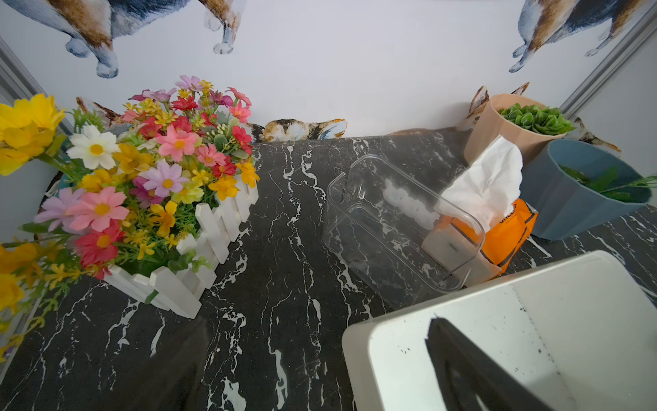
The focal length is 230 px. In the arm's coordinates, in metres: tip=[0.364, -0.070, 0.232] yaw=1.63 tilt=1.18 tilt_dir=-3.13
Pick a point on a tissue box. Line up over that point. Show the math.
Tissue box: pixel (507, 236)
Spot straight below the gripper: (301, 381)
Offset right in the image ≈ 0.276 m
Offset up in the image ≈ 0.148 m
Image right, in the arm's axes = (cos(yaw), sin(yaw)) = (cos(1.63), sin(1.63)) = (-0.059, 0.998)
Image up, in the arm's axes = (-sin(yaw), cos(yaw)) = (-0.998, -0.059)
Move = offset right × image right + offset up × image up = 0.276 × (-0.059, 0.998) + 0.148 × (-0.998, -0.059) = (-0.164, 0.267) m
Goal = tip + move = (0.364, -0.070) + (-0.164, 0.267) = (0.200, 0.197) m
Length of the move = √((-0.164)² + 0.267²) = 0.313 m
Lined up before moving (within 0.02 m)? 0.313 ≥ 0.02, so no
